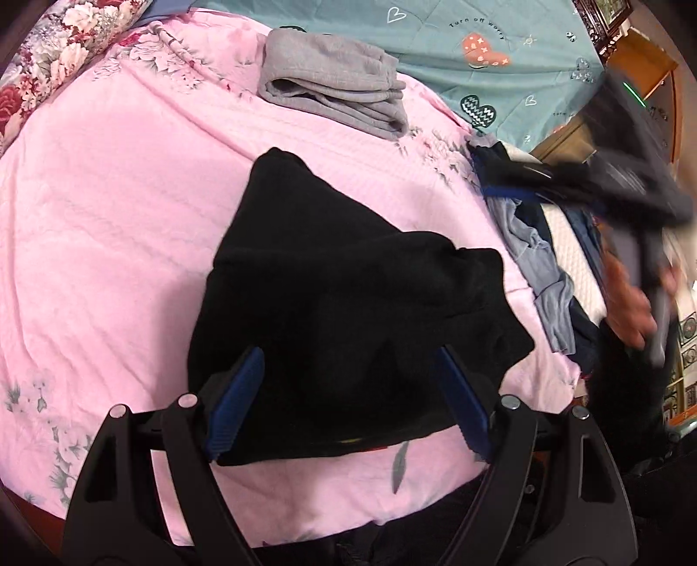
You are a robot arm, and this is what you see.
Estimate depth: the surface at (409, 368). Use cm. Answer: 15.4 centimeters
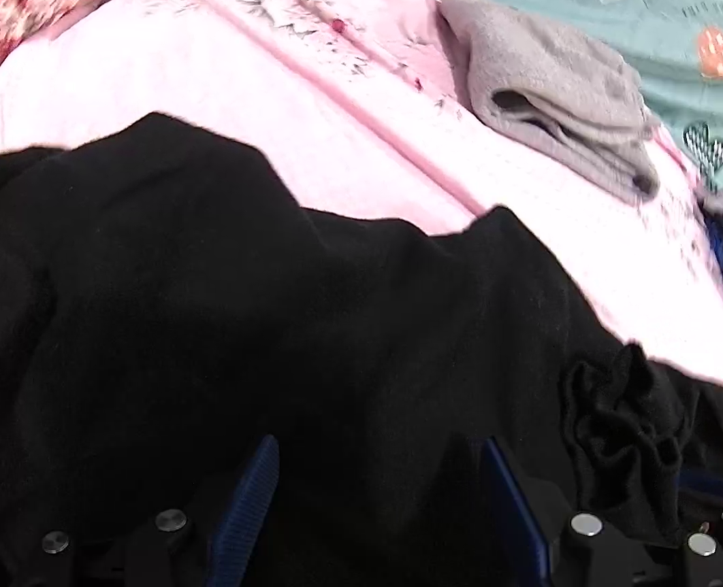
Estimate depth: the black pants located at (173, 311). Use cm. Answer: 10.3 centimeters
